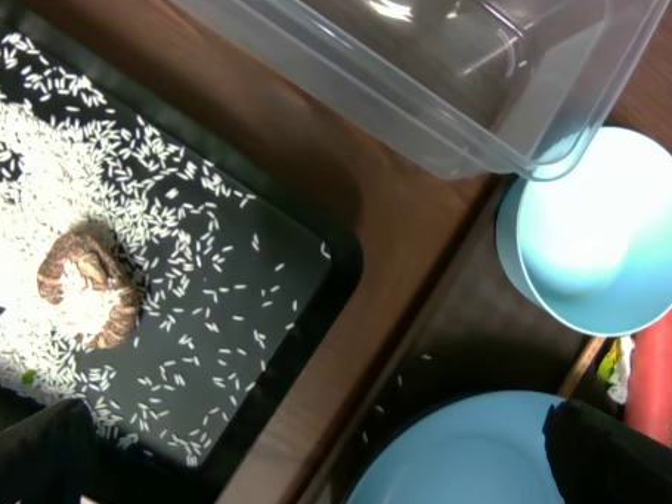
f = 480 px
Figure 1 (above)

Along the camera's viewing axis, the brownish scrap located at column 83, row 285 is 24.3 centimetres out.
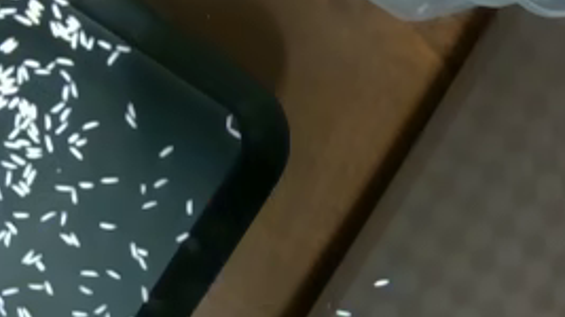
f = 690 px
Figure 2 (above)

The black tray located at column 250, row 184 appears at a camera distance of 28.2 centimetres.
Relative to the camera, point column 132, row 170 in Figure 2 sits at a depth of 27.5 centimetres.
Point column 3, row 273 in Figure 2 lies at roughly 26.4 centimetres from the camera.
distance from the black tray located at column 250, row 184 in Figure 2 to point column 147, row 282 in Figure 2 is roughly 5.9 centimetres
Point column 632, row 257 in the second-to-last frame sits 31.2 centimetres from the camera.
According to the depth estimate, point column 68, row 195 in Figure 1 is 26.2 centimetres from the camera.
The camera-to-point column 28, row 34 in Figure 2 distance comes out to 26.3 centimetres.
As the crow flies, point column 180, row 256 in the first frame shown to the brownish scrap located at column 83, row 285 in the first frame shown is 5.4 centimetres.
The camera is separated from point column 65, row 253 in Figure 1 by 24.1 centimetres.
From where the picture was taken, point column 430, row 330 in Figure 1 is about 30.5 centimetres away.
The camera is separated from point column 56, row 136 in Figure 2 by 26.7 centimetres.
